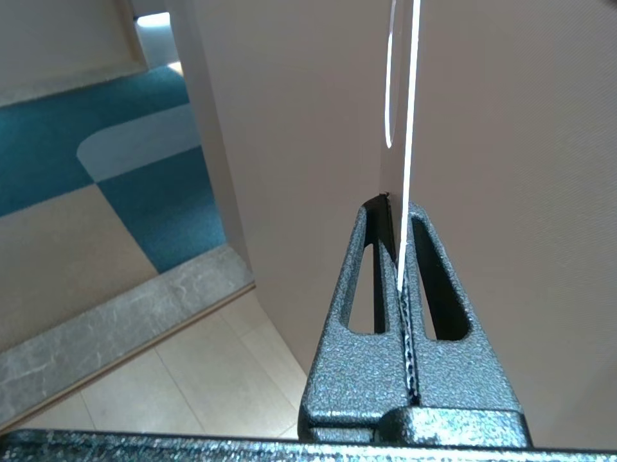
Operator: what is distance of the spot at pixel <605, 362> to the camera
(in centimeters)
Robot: 24.9 centimeters.
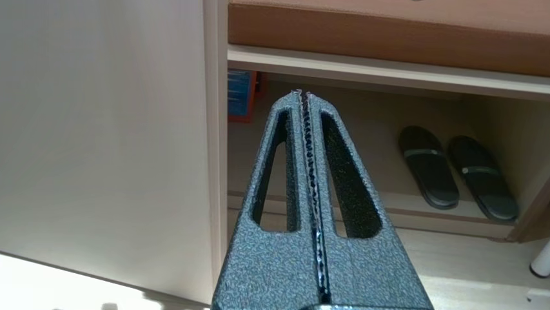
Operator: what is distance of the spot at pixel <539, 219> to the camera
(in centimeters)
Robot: 104.3 centimeters.
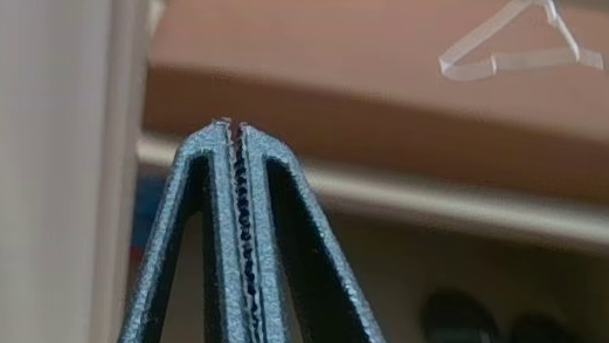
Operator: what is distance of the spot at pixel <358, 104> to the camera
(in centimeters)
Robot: 82.9 centimeters.
